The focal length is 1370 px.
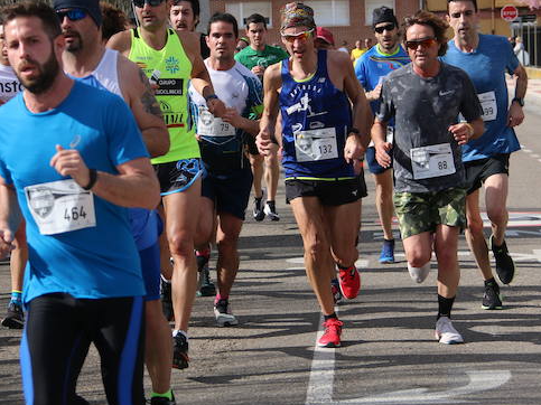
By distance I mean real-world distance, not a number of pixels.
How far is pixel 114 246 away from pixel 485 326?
4.17 metres

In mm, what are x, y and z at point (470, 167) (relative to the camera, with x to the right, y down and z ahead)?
(1363, -240, 9352)

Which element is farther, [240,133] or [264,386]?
[240,133]

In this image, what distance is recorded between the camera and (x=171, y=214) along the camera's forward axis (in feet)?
25.0

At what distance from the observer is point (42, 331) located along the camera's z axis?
15.0ft

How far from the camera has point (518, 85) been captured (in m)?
9.71

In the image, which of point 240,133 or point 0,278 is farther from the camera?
point 0,278

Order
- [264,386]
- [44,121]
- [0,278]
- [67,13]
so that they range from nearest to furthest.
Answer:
1. [44,121]
2. [67,13]
3. [264,386]
4. [0,278]

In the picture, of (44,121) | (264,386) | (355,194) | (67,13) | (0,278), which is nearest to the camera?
(44,121)

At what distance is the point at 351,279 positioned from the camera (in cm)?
893

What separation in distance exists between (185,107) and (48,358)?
345 centimetres

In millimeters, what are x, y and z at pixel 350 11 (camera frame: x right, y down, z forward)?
(3841, -9223, 66189)

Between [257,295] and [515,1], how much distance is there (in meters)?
67.9

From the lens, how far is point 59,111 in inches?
180

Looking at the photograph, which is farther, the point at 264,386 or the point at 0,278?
the point at 0,278

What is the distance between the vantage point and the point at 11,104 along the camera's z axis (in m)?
4.74

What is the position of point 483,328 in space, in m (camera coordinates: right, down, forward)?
(1.28, 0.76, 8.29)

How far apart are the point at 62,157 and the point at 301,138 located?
3.85m

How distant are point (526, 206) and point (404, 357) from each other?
25.8 ft

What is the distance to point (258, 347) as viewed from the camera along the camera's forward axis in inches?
315

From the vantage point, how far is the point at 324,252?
26.0 feet

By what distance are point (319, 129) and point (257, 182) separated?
6.89 meters

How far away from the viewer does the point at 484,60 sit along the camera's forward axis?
9.35 meters
